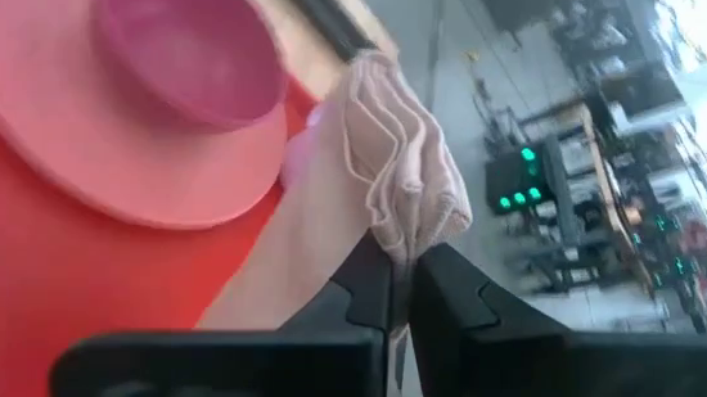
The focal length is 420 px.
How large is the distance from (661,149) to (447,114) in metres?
1.795

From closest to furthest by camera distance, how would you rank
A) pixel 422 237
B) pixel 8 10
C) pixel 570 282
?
pixel 422 237 < pixel 8 10 < pixel 570 282

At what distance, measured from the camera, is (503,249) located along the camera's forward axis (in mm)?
3405

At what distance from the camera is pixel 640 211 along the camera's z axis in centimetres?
327.1

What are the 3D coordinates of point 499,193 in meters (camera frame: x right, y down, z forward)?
(1.215, -0.045, 3.460)

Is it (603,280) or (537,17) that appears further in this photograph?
(537,17)

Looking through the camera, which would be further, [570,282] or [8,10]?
[570,282]

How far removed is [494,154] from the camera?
390.5 cm

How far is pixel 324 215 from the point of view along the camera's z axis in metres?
0.129

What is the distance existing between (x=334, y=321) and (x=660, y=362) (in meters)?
0.040

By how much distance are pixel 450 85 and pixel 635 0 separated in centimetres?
184.0

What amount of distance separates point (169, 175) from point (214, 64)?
0.106 m

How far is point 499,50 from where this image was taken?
4.315 meters

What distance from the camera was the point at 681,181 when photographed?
10.888 feet

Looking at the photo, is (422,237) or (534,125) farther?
(534,125)

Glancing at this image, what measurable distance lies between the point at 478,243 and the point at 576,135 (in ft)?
4.585

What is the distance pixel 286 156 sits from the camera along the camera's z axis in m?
0.423

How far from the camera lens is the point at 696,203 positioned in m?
3.258

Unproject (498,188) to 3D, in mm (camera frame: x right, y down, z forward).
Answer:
(1214, -89, 3485)

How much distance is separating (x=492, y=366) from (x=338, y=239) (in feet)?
0.247

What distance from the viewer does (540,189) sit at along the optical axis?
3.268 meters

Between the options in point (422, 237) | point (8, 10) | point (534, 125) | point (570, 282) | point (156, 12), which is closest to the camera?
point (422, 237)

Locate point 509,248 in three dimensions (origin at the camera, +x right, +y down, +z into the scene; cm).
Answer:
(132.5, 42.3, 353.0)
